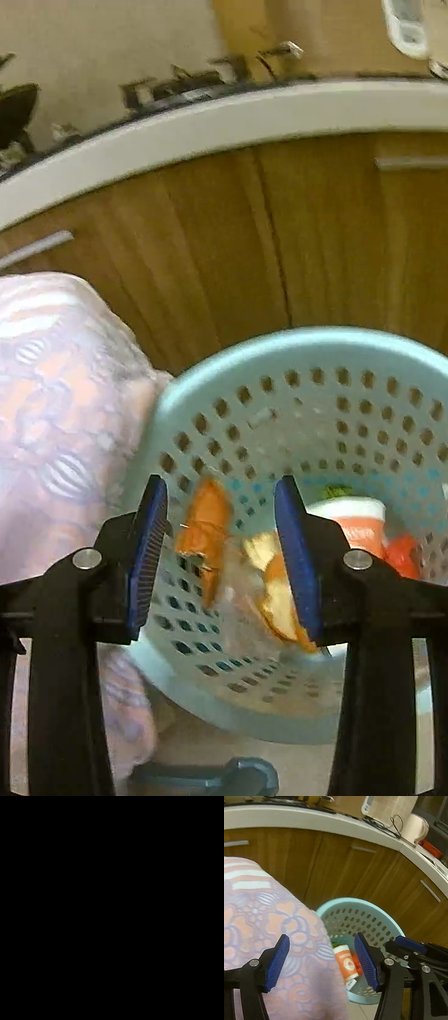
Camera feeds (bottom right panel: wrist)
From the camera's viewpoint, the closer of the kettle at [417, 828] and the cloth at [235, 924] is the cloth.
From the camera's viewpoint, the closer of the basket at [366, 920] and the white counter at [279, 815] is the white counter.
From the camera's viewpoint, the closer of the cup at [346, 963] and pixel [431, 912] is the cup at [346, 963].
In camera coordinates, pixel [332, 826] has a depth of 35.8 cm.
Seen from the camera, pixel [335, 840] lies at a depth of 42.0 cm.
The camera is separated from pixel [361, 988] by 37.0 cm.
